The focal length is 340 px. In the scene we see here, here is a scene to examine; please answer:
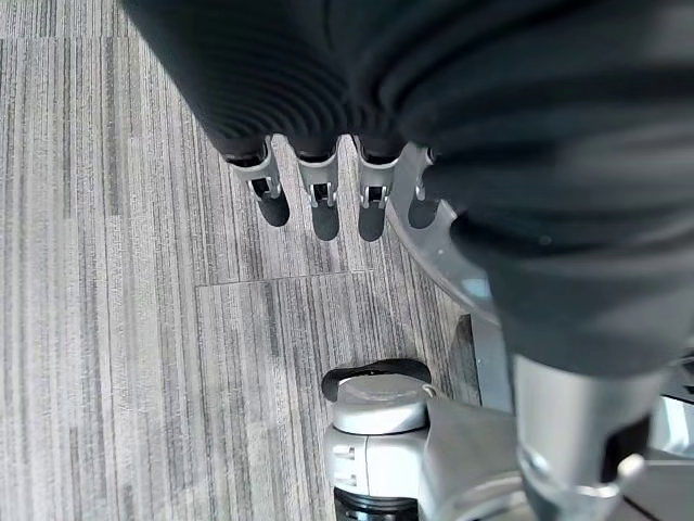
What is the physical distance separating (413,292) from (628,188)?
0.55 metres

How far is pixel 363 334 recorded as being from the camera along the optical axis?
56.9cm

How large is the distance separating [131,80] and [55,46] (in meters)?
0.14

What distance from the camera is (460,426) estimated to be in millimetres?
218

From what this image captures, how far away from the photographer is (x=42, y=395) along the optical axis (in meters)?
0.48

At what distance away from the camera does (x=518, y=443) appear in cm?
10.2

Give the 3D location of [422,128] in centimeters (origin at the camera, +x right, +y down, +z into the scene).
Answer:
(1.4, -3.1, 6.9)

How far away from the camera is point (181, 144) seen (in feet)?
1.84

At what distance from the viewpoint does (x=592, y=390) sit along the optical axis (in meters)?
0.07

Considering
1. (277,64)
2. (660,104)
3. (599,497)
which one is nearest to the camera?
(660,104)

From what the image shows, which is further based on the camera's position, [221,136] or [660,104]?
[221,136]

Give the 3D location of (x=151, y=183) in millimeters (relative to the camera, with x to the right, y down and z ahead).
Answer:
(-324, -152, 544)

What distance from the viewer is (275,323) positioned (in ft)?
1.80

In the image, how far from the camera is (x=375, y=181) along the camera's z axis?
0.465 feet

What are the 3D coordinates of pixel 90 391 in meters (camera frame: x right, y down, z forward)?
(-0.379, 0.161, 0.490)

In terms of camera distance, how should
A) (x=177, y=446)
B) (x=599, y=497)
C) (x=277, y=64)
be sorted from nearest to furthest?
(x=277, y=64), (x=599, y=497), (x=177, y=446)

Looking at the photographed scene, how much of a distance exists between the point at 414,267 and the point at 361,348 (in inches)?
6.71

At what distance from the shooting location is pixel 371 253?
59.2 centimetres

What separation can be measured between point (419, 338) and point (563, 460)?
0.50m

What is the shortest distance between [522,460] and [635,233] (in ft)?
0.26

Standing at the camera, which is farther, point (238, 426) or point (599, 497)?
point (238, 426)

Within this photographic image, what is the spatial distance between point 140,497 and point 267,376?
236mm

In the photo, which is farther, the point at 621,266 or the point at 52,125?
the point at 52,125
